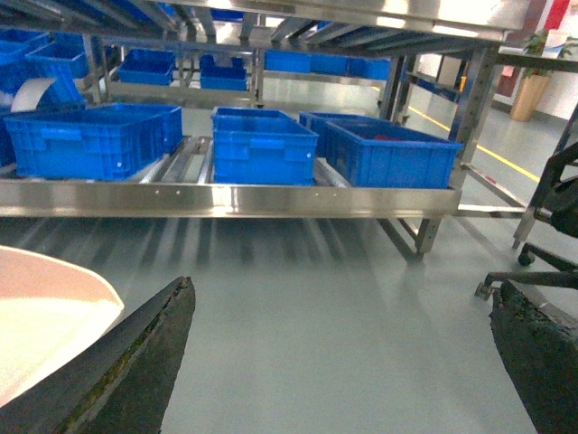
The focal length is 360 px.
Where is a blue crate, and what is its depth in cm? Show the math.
Pixel: (416, 160)
Opposite edges: (335, 152), (455, 155)
Apparent size = sqrt((455 - 335)^2 + (155 - 152)^2) = 120 px
Real size: about 41.8 cm
Distance = focal length * real size / apparent size = 360 * 41.8 / 120 = 125.4 cm
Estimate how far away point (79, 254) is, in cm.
129.9
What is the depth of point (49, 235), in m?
1.386
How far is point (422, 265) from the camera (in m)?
1.504
